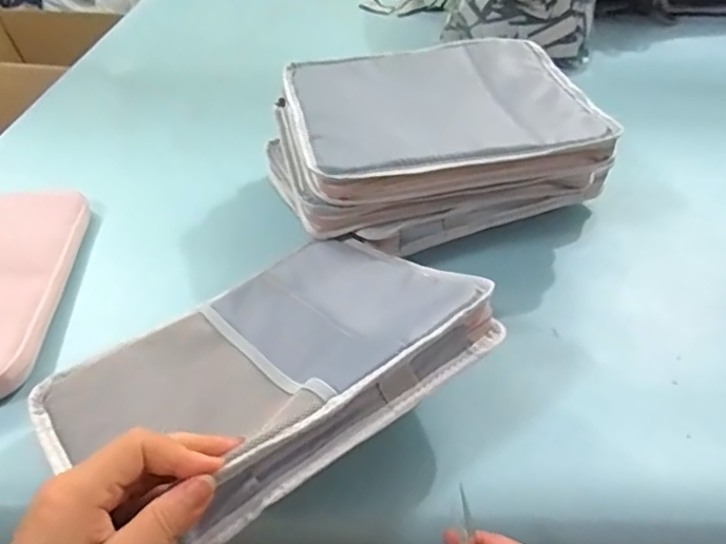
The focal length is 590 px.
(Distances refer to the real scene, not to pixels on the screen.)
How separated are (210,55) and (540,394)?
0.849 m

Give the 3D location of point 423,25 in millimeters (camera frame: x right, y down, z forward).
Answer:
(111, -452, 1084)

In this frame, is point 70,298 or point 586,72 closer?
point 70,298

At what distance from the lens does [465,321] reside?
0.387m

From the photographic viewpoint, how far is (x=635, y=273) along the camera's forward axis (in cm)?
55.1

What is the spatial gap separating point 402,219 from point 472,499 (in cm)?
24.4

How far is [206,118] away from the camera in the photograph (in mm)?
899

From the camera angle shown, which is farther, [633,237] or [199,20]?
[199,20]

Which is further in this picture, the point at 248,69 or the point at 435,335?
the point at 248,69

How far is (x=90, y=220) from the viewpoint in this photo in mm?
633

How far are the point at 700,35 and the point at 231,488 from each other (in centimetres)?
100.5

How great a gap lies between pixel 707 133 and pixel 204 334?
2.133ft

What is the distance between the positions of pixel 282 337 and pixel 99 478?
185 mm

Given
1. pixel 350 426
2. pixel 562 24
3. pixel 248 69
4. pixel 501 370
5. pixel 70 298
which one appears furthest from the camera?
pixel 248 69

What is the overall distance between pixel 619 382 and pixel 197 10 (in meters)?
1.057

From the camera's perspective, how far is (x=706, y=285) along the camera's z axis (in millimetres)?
529

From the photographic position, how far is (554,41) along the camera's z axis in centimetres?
86.6

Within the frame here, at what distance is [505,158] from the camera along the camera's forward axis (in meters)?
0.512

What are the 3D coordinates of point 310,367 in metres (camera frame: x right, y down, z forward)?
(-0.037, 0.067, 0.413)

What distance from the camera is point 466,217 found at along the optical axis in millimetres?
560

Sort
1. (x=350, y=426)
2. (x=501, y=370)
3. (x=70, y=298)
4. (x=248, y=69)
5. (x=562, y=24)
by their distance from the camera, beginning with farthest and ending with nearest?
(x=248, y=69) → (x=562, y=24) → (x=70, y=298) → (x=501, y=370) → (x=350, y=426)

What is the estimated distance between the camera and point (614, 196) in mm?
639

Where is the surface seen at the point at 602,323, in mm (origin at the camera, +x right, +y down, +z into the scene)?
(205, 44, 507)
